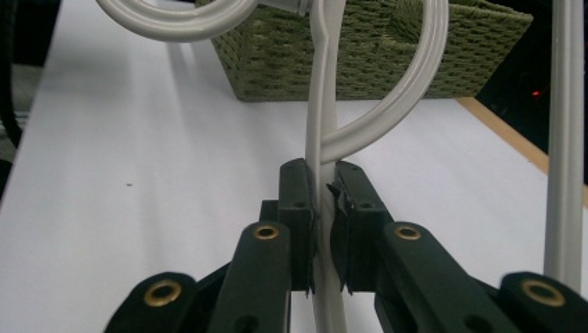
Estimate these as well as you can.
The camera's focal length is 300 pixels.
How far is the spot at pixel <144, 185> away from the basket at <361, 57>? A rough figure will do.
approx. 25 centimetres
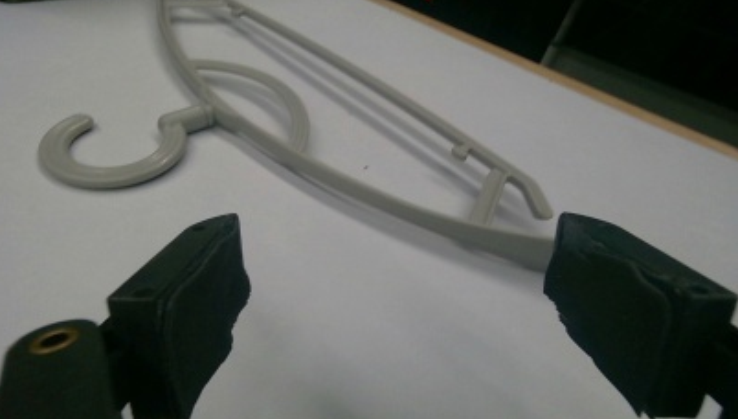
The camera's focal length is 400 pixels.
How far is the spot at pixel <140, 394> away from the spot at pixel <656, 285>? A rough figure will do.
approx. 9 centimetres
